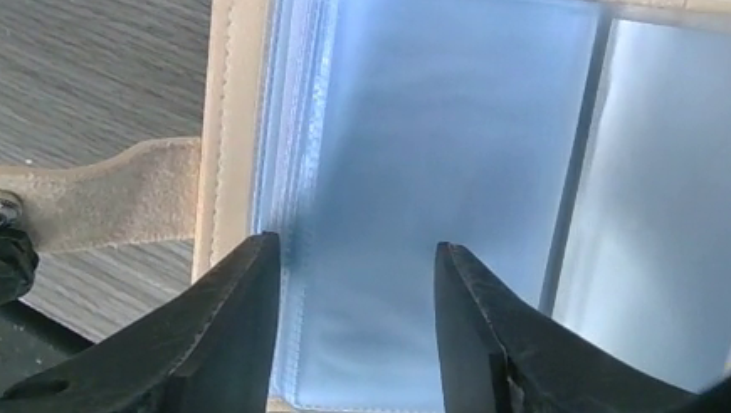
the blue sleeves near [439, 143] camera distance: 15.1 centimetres
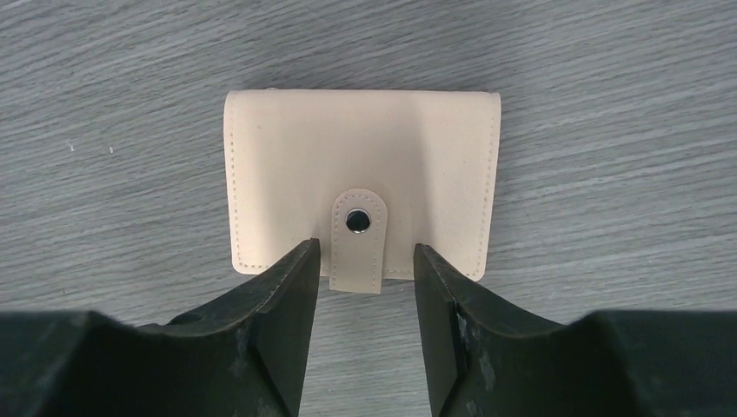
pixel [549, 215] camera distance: 15.6 centimetres
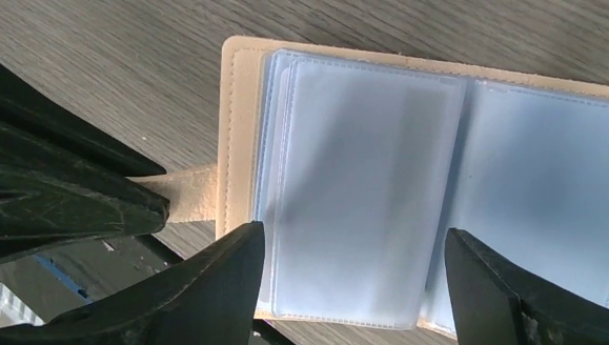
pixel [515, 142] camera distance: 14.1 centimetres
